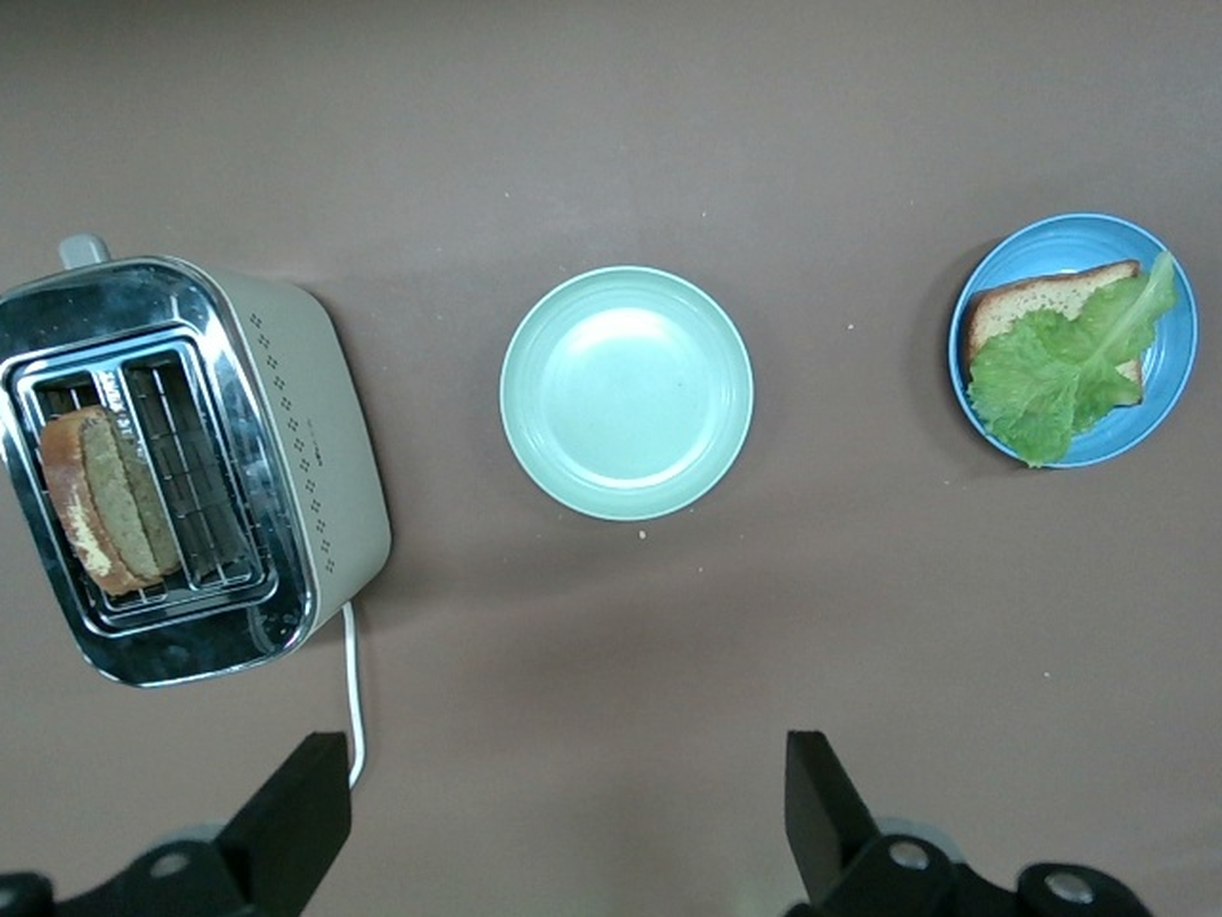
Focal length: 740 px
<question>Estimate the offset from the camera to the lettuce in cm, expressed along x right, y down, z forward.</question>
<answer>(32.8, -6.6, 56.4)</answer>
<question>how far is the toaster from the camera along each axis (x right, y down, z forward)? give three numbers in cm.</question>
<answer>(-22.7, -5.6, 41.8)</answer>
